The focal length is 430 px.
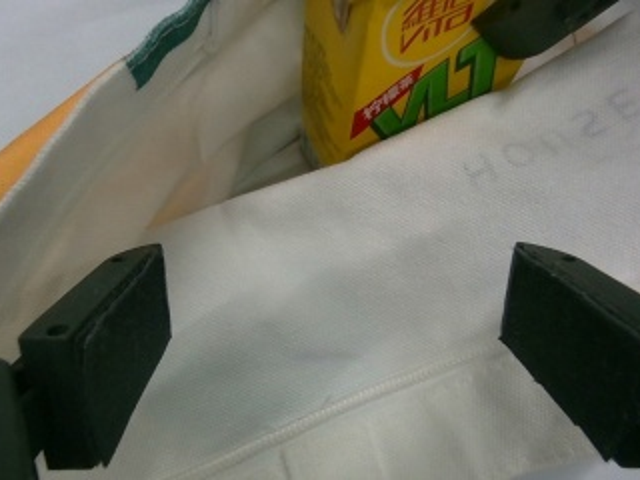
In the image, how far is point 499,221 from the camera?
0.128 metres

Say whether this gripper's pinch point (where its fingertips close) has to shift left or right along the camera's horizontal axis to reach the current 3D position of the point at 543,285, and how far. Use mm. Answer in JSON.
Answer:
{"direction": "right", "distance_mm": 37}

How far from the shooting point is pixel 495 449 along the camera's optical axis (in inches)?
4.89

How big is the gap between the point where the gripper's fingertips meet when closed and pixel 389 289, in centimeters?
2.7

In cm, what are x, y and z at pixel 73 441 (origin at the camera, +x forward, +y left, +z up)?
(6.2, 3.7, -3.0)

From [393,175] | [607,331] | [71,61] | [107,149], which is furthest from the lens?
[71,61]

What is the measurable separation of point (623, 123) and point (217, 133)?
128 millimetres

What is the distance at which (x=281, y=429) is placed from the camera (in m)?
0.119

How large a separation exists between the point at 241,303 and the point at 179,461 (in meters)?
0.045

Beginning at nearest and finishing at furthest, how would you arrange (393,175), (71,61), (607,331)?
(607,331) < (393,175) < (71,61)

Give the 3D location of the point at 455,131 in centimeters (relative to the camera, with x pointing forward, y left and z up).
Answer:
(13.4, -4.1, 3.3)

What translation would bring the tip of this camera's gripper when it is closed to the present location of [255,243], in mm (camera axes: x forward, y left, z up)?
(22, 24, 6)

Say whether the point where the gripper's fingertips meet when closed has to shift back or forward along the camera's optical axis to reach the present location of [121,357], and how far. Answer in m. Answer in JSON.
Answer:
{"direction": "back", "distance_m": 0.042}

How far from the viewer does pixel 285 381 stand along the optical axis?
124mm

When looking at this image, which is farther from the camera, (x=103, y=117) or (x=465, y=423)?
(x=465, y=423)

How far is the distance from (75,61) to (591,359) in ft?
0.838

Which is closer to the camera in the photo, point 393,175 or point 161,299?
point 161,299

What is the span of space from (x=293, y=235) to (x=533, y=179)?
0.072 meters

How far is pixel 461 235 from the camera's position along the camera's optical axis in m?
0.128

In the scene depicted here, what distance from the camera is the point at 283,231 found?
135 mm

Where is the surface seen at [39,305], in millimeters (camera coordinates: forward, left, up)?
(100, 68, -16)

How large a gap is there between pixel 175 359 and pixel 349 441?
5.4 cm

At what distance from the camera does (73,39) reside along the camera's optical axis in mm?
227

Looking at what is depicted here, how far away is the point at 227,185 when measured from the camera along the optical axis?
168 millimetres

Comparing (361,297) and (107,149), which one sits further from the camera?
(361,297)

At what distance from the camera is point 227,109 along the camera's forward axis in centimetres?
14.6
